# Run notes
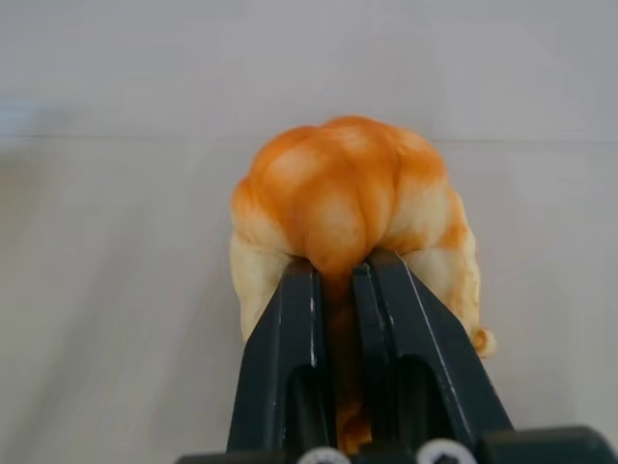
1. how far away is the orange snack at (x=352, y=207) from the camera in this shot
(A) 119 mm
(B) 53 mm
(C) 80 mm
(C) 80 mm
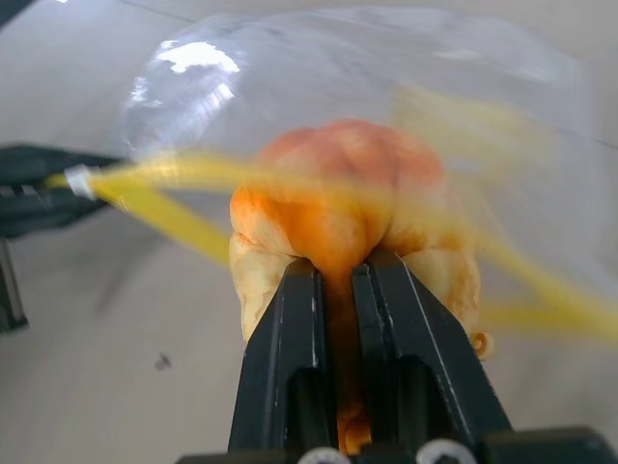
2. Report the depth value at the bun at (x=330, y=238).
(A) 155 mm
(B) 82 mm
(B) 82 mm
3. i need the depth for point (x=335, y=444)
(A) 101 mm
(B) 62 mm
(B) 62 mm
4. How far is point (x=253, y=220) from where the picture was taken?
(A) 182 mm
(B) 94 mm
(B) 94 mm
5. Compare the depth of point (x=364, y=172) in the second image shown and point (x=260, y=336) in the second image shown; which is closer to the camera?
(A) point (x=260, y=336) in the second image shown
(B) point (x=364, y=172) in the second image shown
(A) point (x=260, y=336) in the second image shown
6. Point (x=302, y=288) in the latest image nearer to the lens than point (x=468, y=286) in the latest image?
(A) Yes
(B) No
(A) Yes
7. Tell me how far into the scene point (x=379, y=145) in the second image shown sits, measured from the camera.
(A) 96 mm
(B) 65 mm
(A) 96 mm
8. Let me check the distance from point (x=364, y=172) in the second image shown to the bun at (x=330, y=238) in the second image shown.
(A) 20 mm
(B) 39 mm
(A) 20 mm
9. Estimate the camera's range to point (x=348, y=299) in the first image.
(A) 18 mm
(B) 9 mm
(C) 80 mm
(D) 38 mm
(C) 80 mm
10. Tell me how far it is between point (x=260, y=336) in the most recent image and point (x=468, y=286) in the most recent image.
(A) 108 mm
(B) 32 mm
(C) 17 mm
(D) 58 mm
(D) 58 mm
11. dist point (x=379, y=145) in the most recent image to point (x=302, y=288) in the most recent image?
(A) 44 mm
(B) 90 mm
(A) 44 mm
